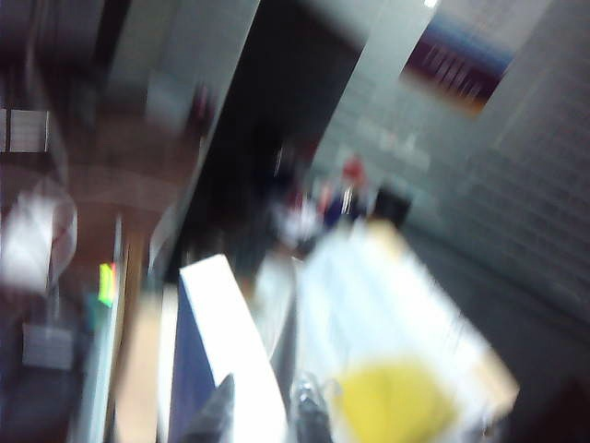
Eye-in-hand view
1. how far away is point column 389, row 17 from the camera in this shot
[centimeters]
I'd say 141.6 centimeters.
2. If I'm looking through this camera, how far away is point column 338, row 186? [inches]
Depth: 56.2 inches.
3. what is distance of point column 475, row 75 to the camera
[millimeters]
1399 millimeters or so.
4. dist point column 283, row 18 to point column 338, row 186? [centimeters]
Around 91.7 centimeters.
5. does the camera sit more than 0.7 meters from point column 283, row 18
no
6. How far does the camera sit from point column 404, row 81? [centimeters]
Somewhere near 145.9 centimeters.
